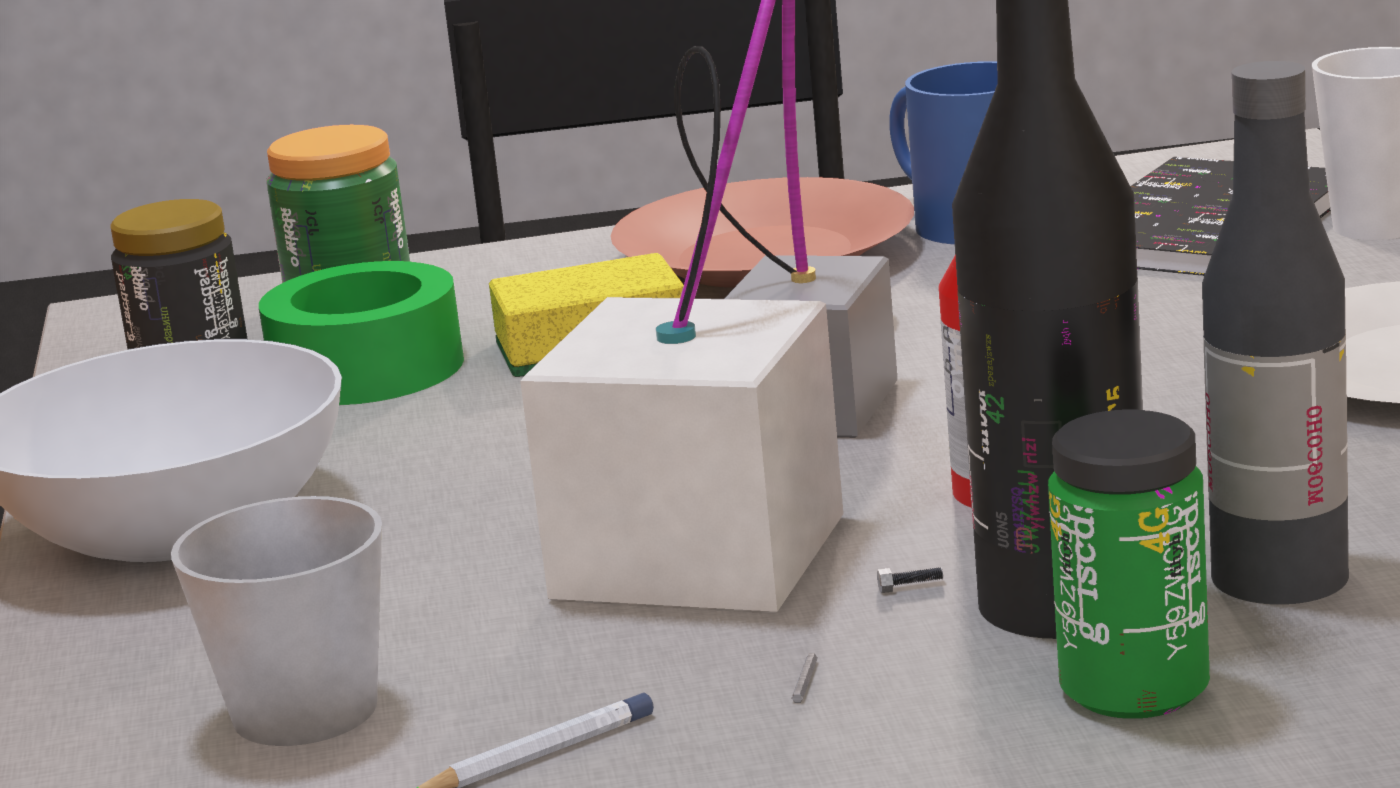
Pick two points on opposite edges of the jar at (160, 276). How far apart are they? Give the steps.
True span ≈ 6.7 cm
Edges: (116, 284), (235, 265)
Apparent span = √((235 - 116)² + (284 - 265)²) = 121 px
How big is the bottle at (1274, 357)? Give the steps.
True span ≈ 23.6 cm
Edges: (1267, 61), (1281, 604)
Apparent span = √((1281 - 1267)² + (604 - 61)²) = 543 px
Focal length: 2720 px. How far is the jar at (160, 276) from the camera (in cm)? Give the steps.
Distance from the camera = focal length × true span / apparent span = 2720 × 6.7 / 121 = 150.6 cm
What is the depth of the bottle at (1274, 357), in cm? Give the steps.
Distance from the camera = focal length × true span / apparent span = 2720 × 23.6 / 543 = 118.2 cm
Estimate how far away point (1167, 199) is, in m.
1.698
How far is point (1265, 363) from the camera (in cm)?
114.3
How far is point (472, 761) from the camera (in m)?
1.098
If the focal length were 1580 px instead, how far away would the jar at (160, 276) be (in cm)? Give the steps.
Distance from the camera = focal length × true span / apparent span = 1580 × 6.7 / 121 = 87.5 cm
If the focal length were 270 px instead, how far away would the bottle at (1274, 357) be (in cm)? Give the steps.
Distance from the camera = focal length × true span / apparent span = 270 × 23.6 / 543 = 11.7 cm
